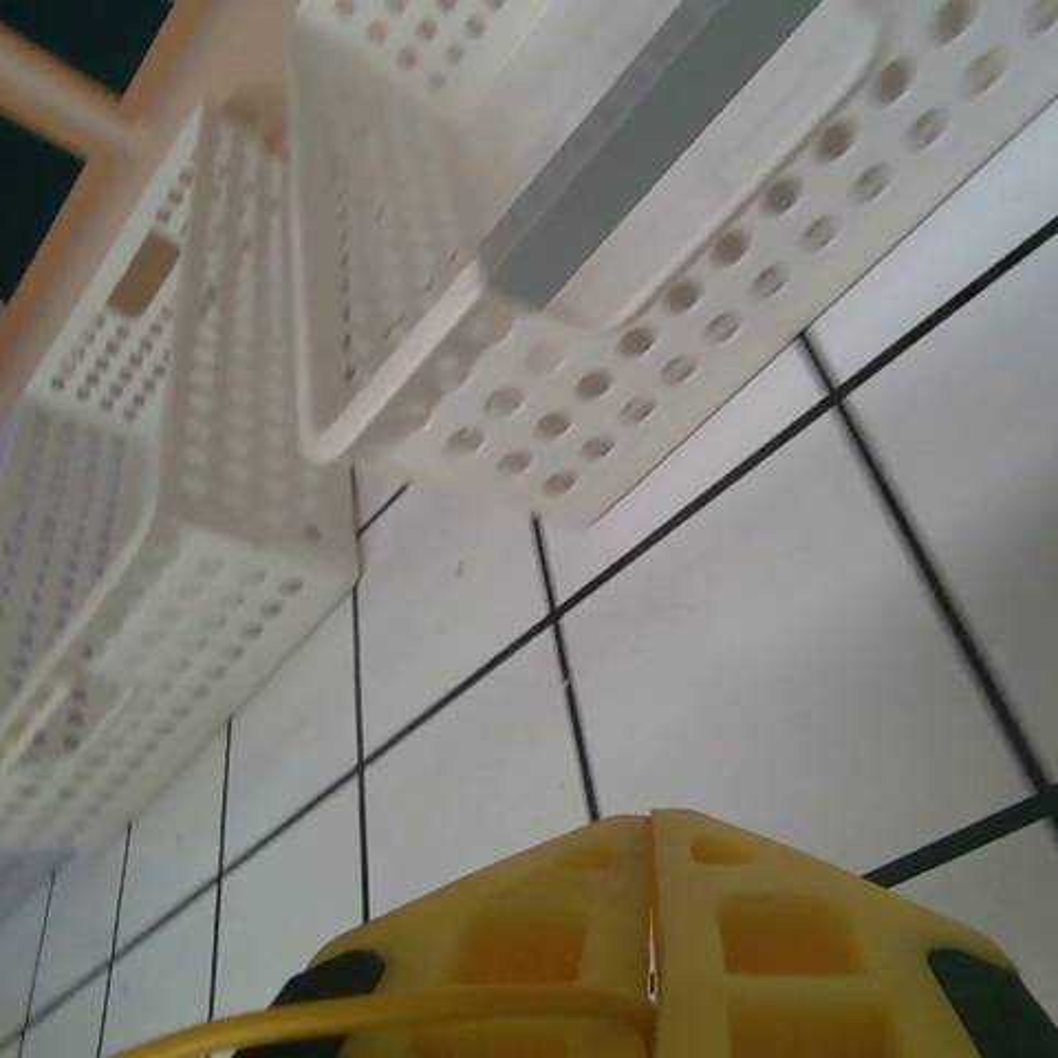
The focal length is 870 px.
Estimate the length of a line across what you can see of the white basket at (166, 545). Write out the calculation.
Physical size ≈ 36.9 cm
Edge pixels: (86, 843), (282, 164)
Size in the image = √((282 − 86)² + (843 − 164)²) = 707 px
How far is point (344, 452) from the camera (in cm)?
18.8
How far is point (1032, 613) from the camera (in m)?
0.156
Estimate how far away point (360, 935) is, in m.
0.067
